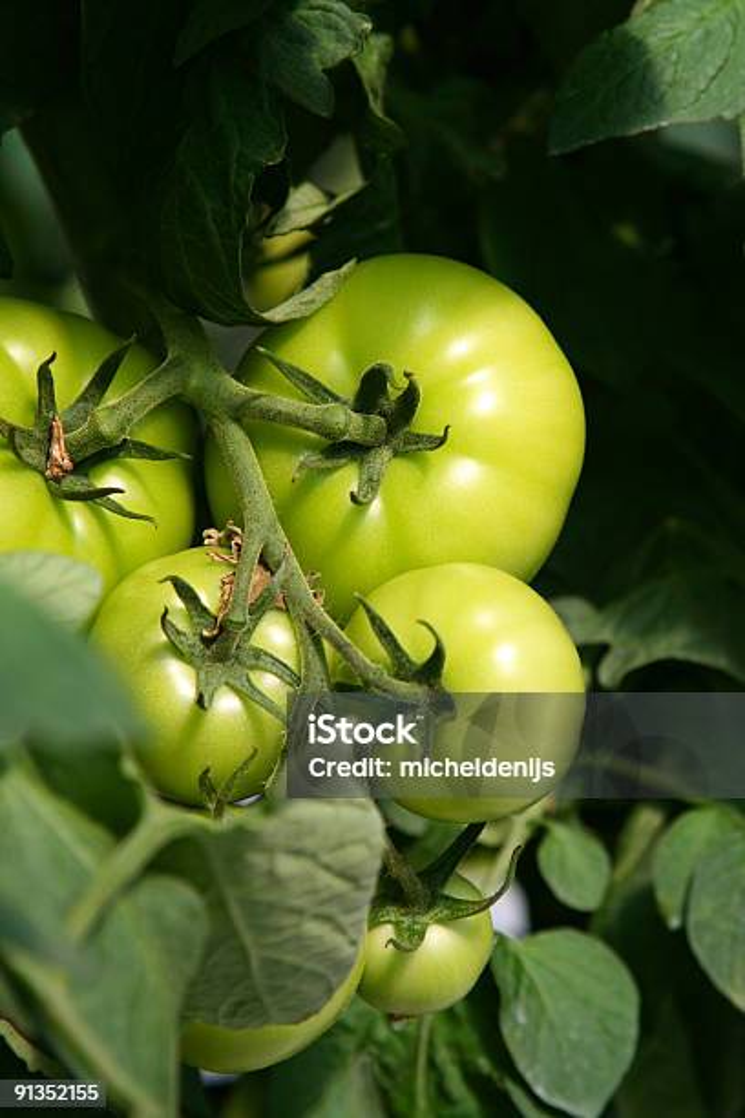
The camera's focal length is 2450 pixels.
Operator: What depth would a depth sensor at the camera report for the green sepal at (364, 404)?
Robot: About 538 mm.
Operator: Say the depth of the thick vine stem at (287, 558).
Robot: About 511 mm.
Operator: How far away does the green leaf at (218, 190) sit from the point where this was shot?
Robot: About 535 mm.
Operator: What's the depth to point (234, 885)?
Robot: About 447 mm.
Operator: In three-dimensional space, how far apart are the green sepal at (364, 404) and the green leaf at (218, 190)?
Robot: About 56 mm.
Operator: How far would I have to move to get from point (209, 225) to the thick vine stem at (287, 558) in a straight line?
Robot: About 79 mm.
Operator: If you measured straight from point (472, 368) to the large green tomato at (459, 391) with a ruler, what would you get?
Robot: About 6 mm.
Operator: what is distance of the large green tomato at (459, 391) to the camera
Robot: About 543 mm.
